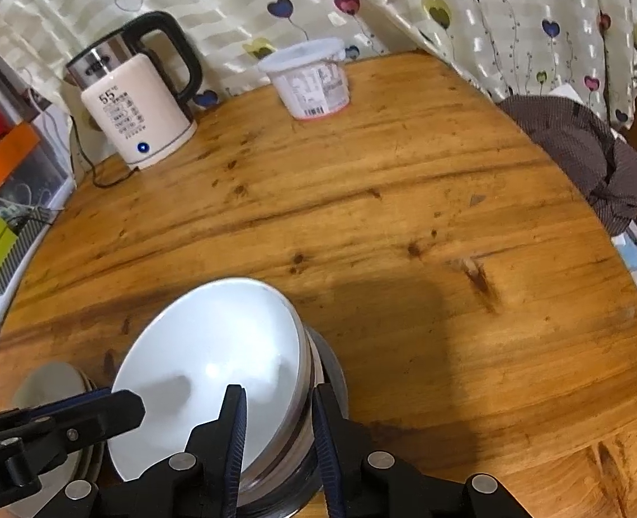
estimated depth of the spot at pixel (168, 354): 0.170 m
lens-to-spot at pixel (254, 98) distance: 0.566 m
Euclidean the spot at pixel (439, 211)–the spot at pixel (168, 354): 0.223 m
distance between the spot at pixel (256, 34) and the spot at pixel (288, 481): 0.699 m
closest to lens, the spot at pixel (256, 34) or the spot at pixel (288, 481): the spot at pixel (288, 481)
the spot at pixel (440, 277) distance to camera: 0.226 m
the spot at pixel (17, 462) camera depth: 0.059 m
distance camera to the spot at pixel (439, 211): 0.265 m
